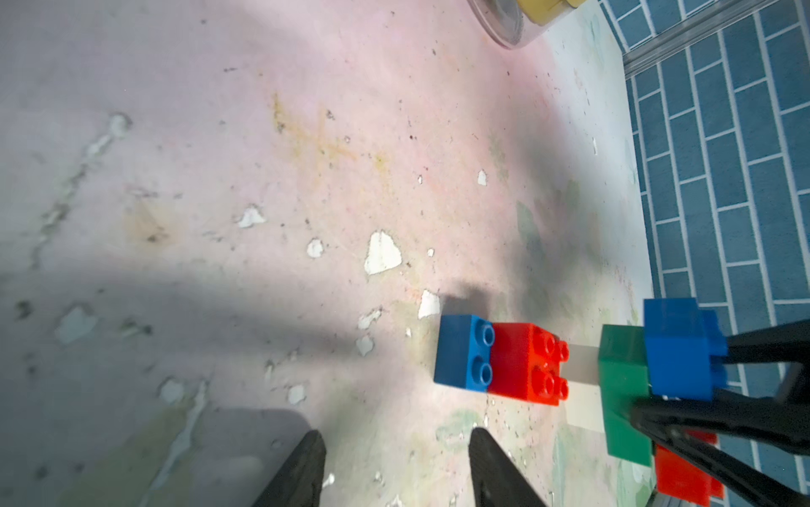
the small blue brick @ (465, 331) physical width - 2.4 centimetres
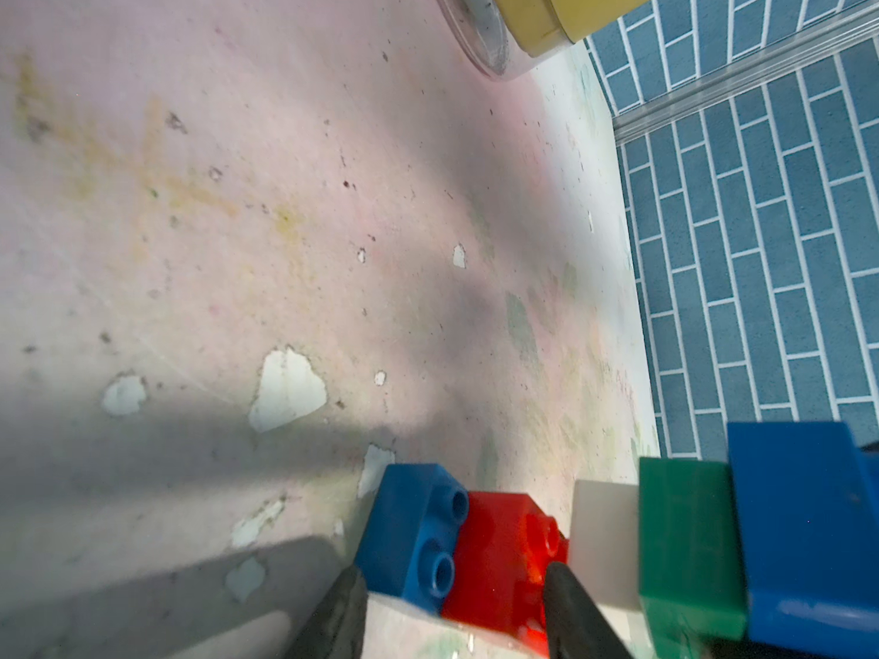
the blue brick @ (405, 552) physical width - 2.3 centimetres
